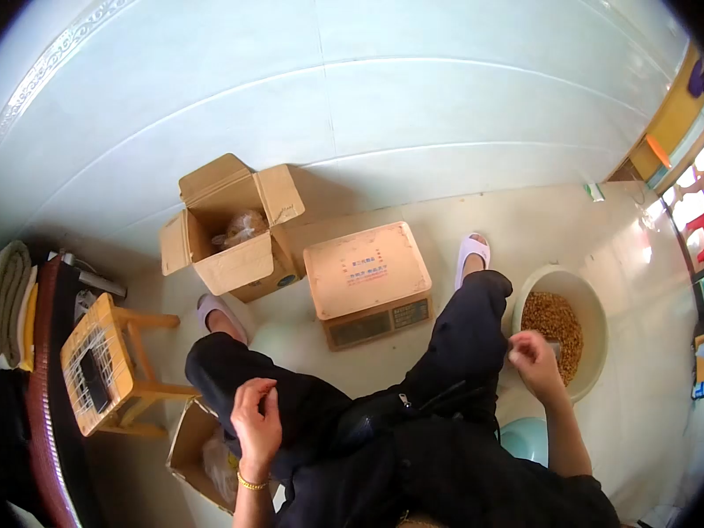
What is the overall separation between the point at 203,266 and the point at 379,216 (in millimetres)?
640

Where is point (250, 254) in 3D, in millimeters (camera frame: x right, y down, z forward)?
(-233, -24, 594)

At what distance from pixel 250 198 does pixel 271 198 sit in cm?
19.9

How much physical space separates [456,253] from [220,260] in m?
0.785

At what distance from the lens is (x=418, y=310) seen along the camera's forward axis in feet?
2.559

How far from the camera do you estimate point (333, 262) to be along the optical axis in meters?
0.791

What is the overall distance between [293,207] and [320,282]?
24.1cm

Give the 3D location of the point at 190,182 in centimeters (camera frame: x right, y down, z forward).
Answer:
(-42.9, -22.0, 61.3)

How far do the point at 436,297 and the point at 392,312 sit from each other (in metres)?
0.222

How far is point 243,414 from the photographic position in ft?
1.010

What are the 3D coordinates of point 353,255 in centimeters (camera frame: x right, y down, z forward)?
(0.6, -2.5, 79.3)

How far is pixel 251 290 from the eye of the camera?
81.4 cm

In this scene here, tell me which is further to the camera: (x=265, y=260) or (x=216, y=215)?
(x=216, y=215)

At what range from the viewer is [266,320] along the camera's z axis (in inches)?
33.77

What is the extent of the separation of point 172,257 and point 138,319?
287 mm

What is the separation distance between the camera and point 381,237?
31.67 inches

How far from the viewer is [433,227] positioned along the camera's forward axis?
0.986 meters

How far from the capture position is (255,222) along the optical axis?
0.787m

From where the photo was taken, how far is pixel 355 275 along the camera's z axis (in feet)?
2.563
